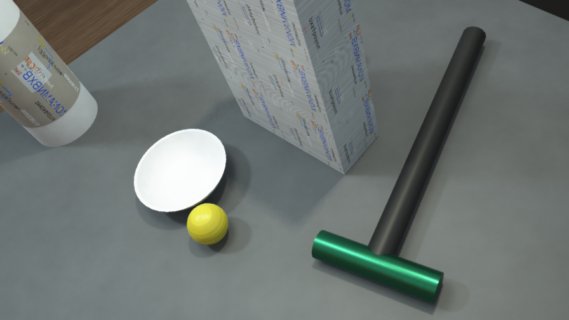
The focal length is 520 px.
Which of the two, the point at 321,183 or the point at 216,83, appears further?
the point at 216,83

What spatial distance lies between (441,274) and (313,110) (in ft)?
0.569

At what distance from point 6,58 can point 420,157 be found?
0.434 m

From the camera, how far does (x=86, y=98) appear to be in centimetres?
64.9

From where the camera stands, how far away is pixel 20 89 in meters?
0.572

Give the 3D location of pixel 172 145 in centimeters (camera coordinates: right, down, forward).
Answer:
(-12.5, -1.6, 58.0)

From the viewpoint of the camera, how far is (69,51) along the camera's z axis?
2.123 m

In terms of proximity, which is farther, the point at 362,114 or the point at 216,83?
the point at 216,83

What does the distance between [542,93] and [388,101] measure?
0.151 m

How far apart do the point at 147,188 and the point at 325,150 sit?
0.197 meters

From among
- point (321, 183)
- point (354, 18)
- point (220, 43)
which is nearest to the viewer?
point (354, 18)

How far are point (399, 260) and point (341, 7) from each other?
0.210m

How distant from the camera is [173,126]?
2.037ft

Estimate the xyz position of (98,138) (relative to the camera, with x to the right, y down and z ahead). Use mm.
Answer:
(-230, -27, 642)

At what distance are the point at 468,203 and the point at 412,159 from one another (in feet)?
0.210

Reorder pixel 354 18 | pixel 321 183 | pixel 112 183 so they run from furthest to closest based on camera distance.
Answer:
pixel 112 183 → pixel 321 183 → pixel 354 18

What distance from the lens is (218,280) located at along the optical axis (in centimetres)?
49.2

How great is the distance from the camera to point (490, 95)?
532mm

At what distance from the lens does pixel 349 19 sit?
405mm

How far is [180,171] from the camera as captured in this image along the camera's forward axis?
1.880 feet

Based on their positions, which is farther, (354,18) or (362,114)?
(362,114)

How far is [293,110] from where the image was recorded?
0.489 metres

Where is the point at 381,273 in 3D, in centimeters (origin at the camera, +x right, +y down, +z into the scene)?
(8.0, 9.4, 43.1)
